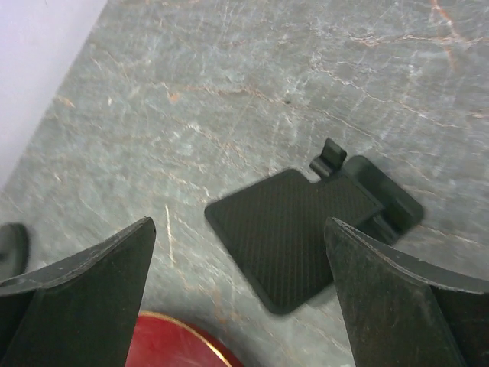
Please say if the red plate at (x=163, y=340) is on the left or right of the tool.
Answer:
Left.
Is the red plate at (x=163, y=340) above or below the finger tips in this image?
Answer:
Below.
